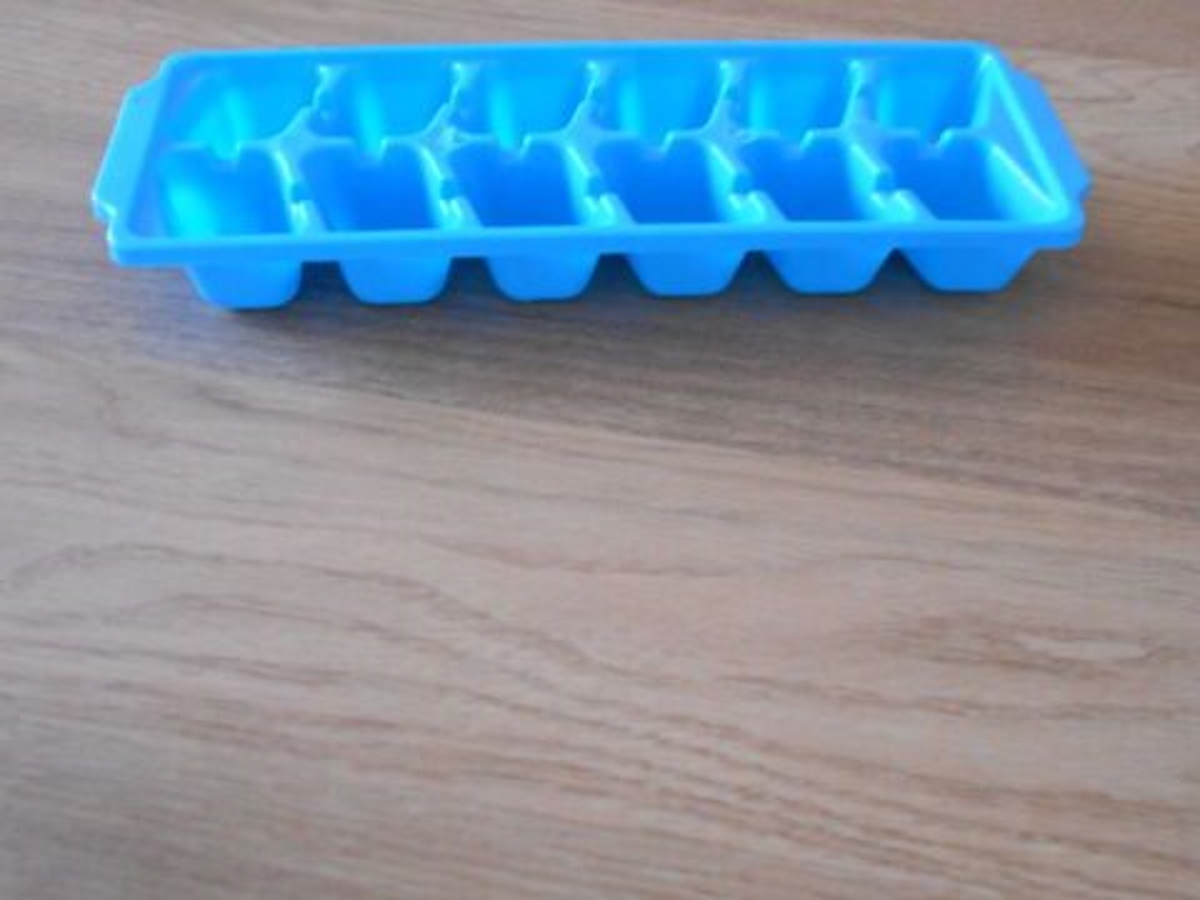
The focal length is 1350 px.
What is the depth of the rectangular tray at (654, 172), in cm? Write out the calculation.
Endpoints: (94, 184), (1084, 166)
Real span ≈ 28.1 cm
Span in the image = √((1084 − 94)² + (184 − 166)²) = 990 px
Distance from the camera = focal length × real span / span in the image = 1350 × 28.1 / 990 = 38.3 cm
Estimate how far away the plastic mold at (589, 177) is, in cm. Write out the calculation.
Endpoints: (93, 190), (1084, 165)
Real span ≈ 28.1 cm
Span in the image = √((1084 − 93)² + (190 − 165)²) = 991 px
Distance from the camera = focal length × real span / span in the image = 1350 × 28.1 / 991 = 38.3 cm
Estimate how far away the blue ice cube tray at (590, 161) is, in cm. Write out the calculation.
Endpoints: (94, 186), (1085, 167)
Real span ≈ 28.1 cm
Span in the image = √((1085 − 94)² + (186 − 167)²) = 991 px
Distance from the camera = focal length × real span / span in the image = 1350 × 28.1 / 991 = 38.3 cm
